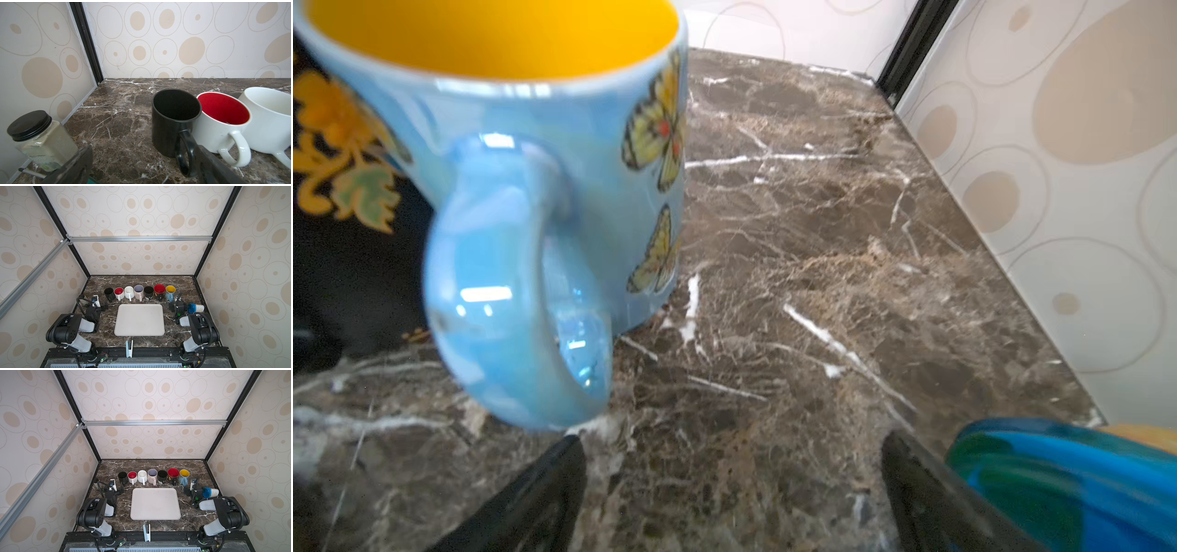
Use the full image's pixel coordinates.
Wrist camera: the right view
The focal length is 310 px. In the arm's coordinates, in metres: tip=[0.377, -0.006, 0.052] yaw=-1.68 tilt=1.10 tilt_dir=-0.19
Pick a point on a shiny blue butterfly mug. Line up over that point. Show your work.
Shiny blue butterfly mug: pixel (560, 120)
Where the gripper would land: (714, 467)
Error right in the image ≈ -0.045 m
Error up in the image ≈ 0.046 m
Image right, in the arm's axes = (cos(yaw), sin(yaw)) = (cos(-1.68), sin(-1.68)) = (-0.109, -0.994)
Image up, in the arm's axes = (-sin(yaw), cos(yaw)) = (0.994, -0.109)
Move = error right × image right + error up × image up = -0.045 × (-0.109, -0.994) + 0.046 × (0.994, -0.109) = (0.051, 0.040) m
New position = tip + move = (0.377, -0.006) + (0.051, 0.040) = (0.428, 0.034) m
Distance to move = √(0.051² + 0.040²) = 0.065 m
Lined up to begin with (within 0.02 m)? 0.065 ≥ 0.02, so no
